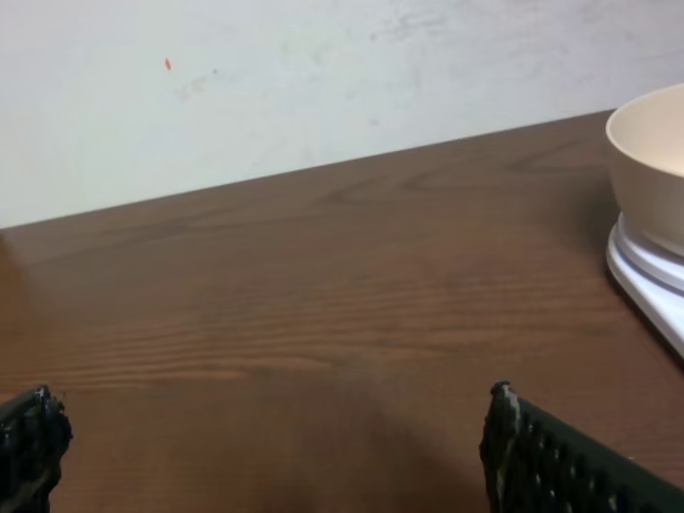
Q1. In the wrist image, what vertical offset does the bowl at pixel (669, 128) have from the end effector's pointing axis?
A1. Up by 1.2 centimeters.

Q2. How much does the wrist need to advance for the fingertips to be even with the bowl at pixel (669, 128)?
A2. 25.6 centimeters.

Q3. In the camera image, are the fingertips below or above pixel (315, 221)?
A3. Below.

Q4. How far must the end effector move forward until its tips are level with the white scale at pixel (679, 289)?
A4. 16.1 centimeters.

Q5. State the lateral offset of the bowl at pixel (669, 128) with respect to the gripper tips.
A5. Right by 27.2 centimeters.

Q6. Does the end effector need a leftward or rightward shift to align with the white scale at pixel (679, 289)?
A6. Right.

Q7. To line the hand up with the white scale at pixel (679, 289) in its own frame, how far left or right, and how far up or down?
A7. Right by 23.3 centimeters / down by 6.2 centimeters.

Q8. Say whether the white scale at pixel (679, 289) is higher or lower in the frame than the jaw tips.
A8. Higher.

